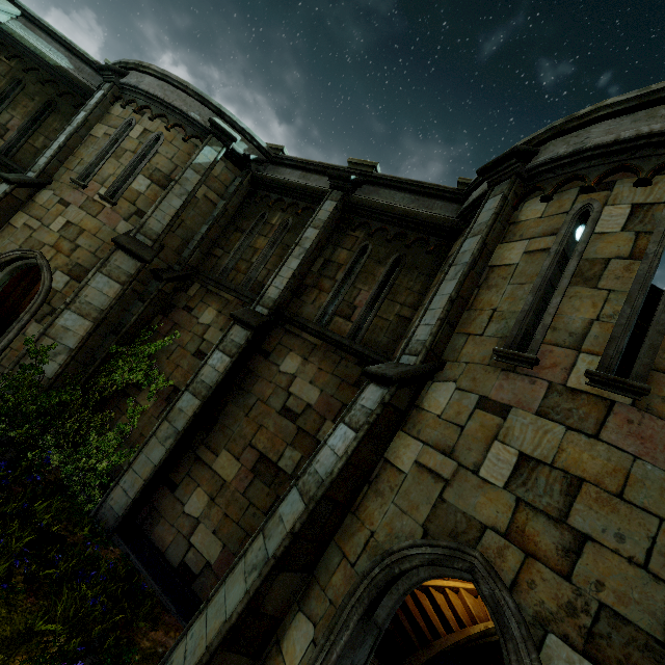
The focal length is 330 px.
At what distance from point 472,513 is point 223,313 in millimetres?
7502

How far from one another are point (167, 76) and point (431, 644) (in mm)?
16670

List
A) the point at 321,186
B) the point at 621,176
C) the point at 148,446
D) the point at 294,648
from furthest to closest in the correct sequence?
the point at 321,186 → the point at 148,446 → the point at 621,176 → the point at 294,648

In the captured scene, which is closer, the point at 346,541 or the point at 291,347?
the point at 346,541

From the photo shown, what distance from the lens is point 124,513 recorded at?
6.70 metres

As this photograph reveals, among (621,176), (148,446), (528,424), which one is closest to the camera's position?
(528,424)

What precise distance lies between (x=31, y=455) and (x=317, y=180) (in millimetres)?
9804

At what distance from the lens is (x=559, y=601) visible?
2.88 metres

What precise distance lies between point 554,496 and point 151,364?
8.94 meters

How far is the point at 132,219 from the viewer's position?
9516mm

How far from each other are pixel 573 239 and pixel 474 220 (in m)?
1.73

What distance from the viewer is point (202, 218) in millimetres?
10188

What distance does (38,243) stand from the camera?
9.00 metres

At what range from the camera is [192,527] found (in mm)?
6711

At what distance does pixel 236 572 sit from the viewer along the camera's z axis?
15.5 feet

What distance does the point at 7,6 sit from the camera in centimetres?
1029

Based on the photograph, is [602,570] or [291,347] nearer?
[602,570]

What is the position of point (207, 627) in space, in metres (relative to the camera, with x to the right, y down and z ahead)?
(-1.64, 3.86, 4.36)

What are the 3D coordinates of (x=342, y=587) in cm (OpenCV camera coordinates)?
(12, 309, 403)

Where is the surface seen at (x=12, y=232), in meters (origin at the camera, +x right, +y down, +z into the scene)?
(-8.86, -2.78, 9.22)

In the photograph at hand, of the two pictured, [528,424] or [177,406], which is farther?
[177,406]

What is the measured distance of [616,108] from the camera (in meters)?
4.78

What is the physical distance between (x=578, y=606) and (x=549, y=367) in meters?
2.26
